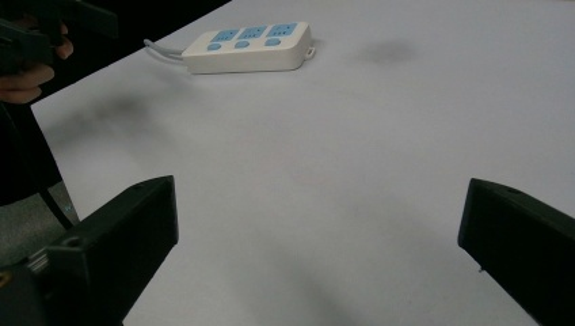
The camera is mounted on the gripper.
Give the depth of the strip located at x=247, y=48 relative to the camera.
I'd estimate 345 mm.

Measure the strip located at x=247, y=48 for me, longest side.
170 mm, roughly.

